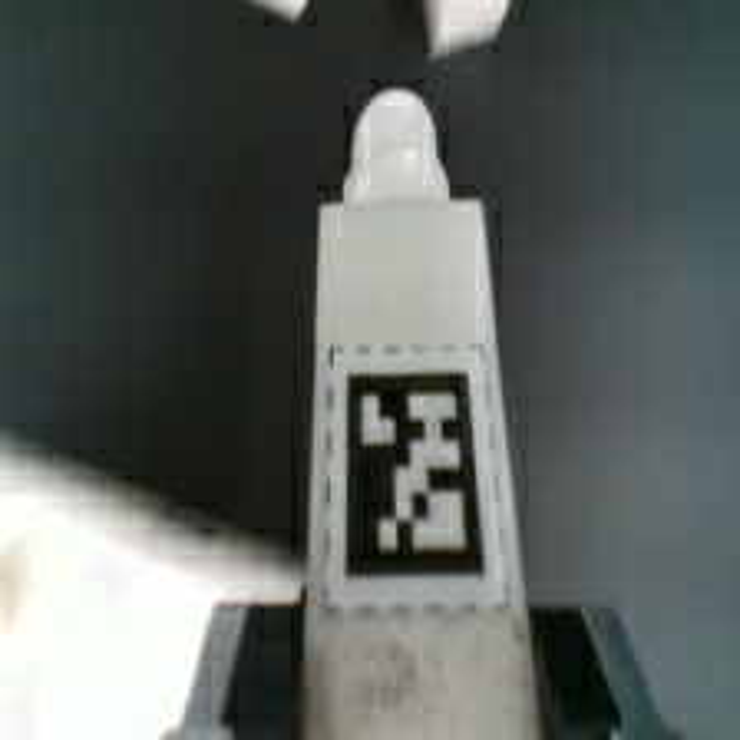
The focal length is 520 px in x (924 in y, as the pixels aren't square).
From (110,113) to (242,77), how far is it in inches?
2.24

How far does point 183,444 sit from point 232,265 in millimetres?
47

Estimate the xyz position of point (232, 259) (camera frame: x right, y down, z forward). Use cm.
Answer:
(-6.1, -2.5, 22.3)

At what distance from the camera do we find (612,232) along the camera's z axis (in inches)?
9.04

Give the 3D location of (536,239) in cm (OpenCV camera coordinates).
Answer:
(7.0, -3.1, 22.8)

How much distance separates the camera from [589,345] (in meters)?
0.226

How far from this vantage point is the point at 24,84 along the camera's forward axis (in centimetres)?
22.4

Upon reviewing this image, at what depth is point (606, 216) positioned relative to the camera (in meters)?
0.230

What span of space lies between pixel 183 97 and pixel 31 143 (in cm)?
6.5

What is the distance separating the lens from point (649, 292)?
0.229 m

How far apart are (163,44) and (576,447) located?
20.3 cm

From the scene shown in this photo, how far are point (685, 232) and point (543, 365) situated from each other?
0.073 m

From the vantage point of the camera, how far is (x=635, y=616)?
22.0cm

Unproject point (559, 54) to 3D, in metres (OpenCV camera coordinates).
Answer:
(0.083, -0.078, 0.234)

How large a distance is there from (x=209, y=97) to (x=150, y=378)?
0.073 meters

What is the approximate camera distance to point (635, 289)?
9.00 inches

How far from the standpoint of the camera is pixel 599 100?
0.233 metres

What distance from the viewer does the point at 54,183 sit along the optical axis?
0.730ft
